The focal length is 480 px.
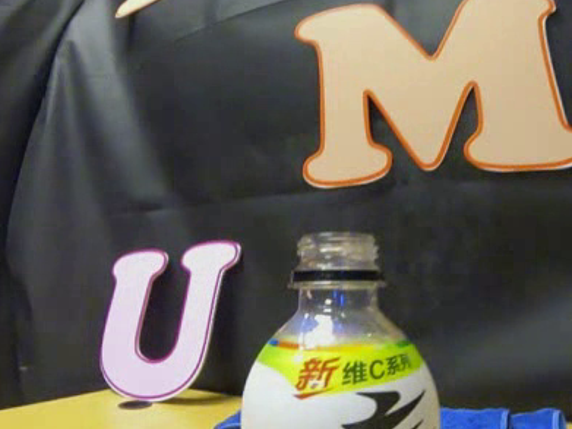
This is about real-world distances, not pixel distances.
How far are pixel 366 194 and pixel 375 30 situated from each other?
11.26 inches

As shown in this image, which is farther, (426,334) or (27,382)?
(27,382)

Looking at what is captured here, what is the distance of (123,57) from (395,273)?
31.70 inches

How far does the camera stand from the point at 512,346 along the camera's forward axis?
0.512 meters

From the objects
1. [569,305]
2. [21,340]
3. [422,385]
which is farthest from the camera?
[21,340]

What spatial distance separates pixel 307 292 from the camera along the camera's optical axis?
137 mm

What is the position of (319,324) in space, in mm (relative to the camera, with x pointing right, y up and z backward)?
(9, -34, -125)

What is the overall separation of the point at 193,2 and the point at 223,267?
0.620 m

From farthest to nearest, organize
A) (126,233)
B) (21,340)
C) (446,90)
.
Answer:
(21,340) → (126,233) → (446,90)

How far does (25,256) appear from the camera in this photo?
1.092m

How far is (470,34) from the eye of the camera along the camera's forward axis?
0.585 metres

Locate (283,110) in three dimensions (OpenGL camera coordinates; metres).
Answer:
(-0.010, 0.182, -0.713)

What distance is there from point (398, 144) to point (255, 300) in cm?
33.3

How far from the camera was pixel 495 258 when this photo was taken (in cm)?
53.8

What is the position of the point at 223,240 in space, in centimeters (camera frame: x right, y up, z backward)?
(-9.9, -4.4, -73.9)

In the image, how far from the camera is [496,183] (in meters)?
0.547

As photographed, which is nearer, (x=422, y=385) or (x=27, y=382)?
(x=422, y=385)

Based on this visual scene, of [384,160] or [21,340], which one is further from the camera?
[21,340]

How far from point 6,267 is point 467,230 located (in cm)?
110.0

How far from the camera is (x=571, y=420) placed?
1.474ft

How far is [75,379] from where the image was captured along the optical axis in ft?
3.057

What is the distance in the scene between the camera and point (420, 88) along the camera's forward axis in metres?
0.609

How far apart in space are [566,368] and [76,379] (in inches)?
37.91
